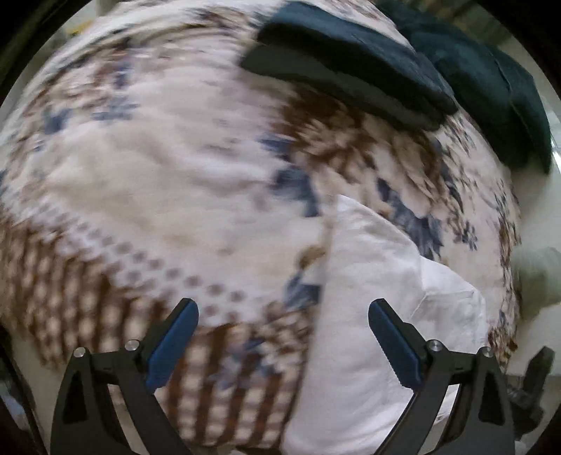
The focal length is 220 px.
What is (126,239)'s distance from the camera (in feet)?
0.59

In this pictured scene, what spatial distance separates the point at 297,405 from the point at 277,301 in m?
0.14

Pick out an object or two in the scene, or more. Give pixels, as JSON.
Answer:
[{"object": "pants", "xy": [362, 350]}]

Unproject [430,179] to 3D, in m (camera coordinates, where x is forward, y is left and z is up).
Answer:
(0.320, -0.276, 0.108)

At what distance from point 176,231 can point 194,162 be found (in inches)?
3.15

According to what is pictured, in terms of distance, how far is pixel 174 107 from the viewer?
0.734 feet

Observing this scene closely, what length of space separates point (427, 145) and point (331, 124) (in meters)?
0.23

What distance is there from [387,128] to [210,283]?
1.205 feet

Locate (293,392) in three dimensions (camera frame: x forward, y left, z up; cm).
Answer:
(20.1, -1.3, -17.9)

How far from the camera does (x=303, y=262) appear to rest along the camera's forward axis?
0.764 feet

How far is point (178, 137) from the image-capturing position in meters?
0.22

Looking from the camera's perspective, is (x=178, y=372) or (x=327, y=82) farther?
(x=327, y=82)

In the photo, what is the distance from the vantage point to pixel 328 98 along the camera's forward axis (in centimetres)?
28.1

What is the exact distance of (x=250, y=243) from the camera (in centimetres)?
22.0

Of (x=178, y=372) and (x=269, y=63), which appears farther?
(x=269, y=63)

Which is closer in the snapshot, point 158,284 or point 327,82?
point 158,284

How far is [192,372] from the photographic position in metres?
0.17

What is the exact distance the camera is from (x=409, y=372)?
6.2cm
